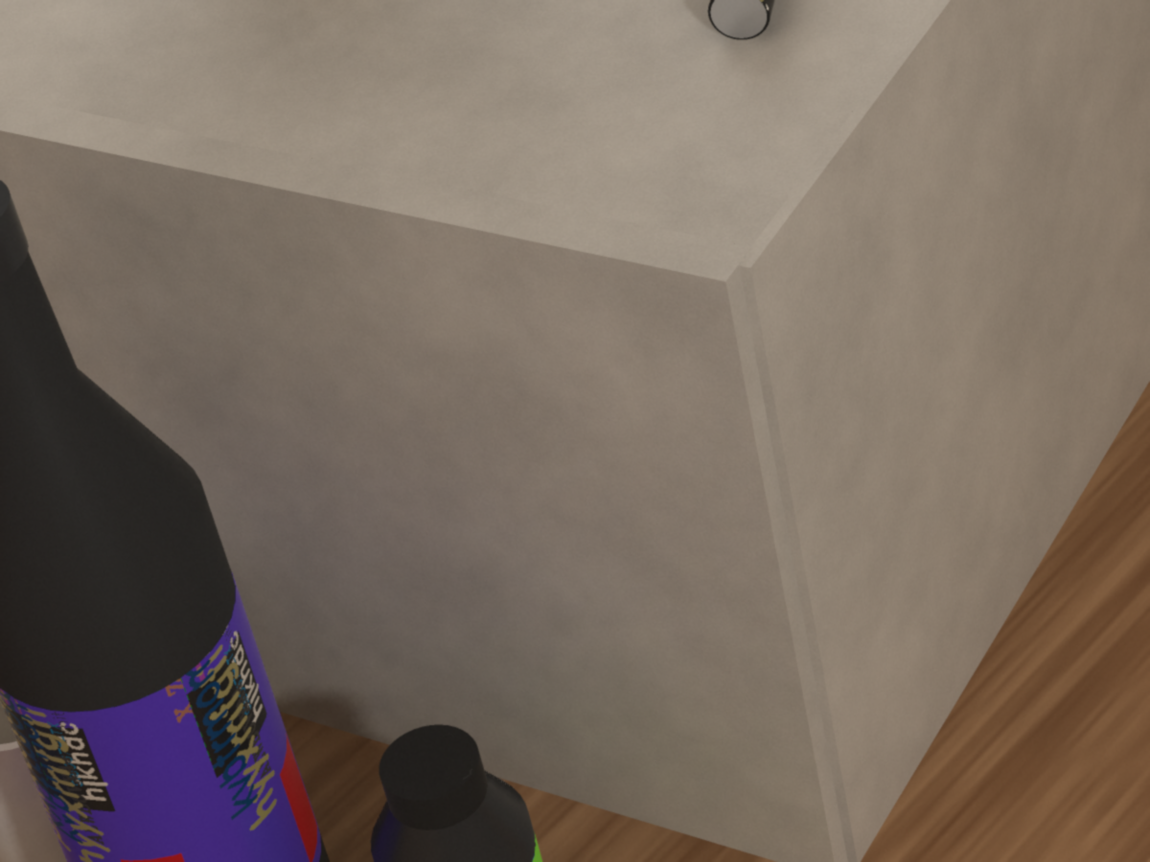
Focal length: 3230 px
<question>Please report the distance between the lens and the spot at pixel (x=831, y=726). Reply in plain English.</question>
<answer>It's 97.9 cm away.</answer>
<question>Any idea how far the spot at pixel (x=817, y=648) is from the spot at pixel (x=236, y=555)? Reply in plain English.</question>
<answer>About 21.5 cm, straight-line.</answer>
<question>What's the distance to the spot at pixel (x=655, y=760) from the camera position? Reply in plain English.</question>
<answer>It's roughly 102.4 cm from the lens.</answer>
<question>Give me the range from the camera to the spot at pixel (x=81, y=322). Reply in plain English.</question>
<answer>Approximately 102.3 cm.</answer>
